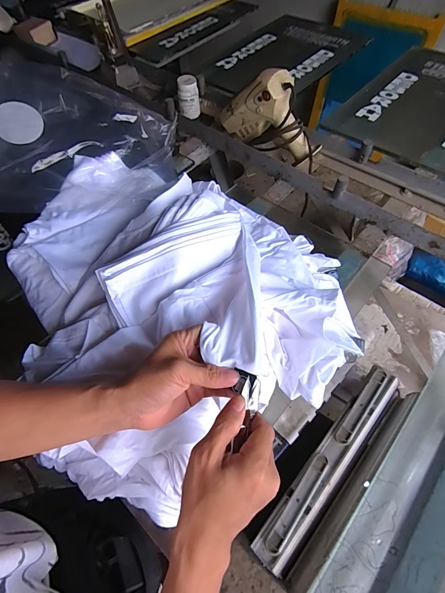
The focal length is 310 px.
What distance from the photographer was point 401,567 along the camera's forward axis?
374 millimetres

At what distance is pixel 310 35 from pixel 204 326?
144.9 centimetres

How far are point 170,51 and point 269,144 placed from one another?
854 mm

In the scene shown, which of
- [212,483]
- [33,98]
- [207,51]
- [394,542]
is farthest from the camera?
[207,51]

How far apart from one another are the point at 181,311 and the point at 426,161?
2.550 feet

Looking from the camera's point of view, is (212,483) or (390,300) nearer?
(212,483)

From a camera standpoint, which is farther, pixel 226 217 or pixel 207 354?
pixel 226 217

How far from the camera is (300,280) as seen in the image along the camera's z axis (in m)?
0.530

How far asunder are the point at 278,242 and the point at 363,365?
73.5 cm

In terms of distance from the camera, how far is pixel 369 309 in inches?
48.18

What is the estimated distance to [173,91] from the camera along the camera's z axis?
1.012m

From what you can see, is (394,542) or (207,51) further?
(207,51)

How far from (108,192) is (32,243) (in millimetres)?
173

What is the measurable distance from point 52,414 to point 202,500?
0.542 feet

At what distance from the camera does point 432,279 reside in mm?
1482

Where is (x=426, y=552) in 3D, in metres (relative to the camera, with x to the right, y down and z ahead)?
(0.251, 0.315, 0.380)

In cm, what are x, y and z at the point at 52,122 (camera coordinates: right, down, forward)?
(-37.0, -37.8, 67.2)

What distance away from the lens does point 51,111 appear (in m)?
0.657

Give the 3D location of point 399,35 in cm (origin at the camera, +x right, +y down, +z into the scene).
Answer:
(94.2, -138.8, 163.8)

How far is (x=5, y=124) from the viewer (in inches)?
23.94

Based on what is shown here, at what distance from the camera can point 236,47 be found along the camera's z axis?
1.182 m

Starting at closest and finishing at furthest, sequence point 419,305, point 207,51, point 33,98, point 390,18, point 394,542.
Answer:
point 394,542 → point 33,98 → point 419,305 → point 207,51 → point 390,18

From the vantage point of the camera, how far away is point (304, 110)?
2125 millimetres
